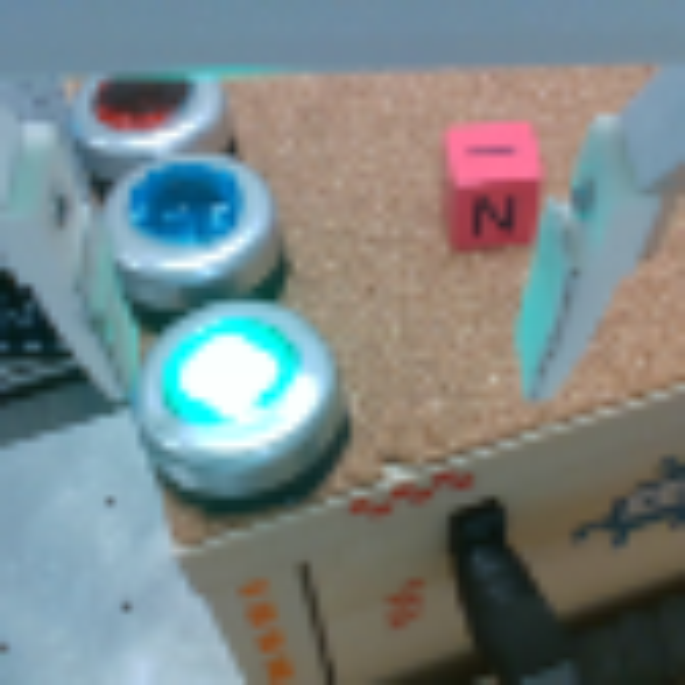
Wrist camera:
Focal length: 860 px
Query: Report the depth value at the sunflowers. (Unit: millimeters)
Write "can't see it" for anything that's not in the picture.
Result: can't see it
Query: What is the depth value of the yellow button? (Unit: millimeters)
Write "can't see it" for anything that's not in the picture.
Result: can't see it
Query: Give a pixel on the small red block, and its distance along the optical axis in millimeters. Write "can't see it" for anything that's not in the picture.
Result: (493, 183), 330 mm
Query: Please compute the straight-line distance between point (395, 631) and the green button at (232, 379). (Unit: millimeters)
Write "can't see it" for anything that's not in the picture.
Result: about 205 mm
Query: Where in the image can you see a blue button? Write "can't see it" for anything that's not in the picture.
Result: (183, 216)
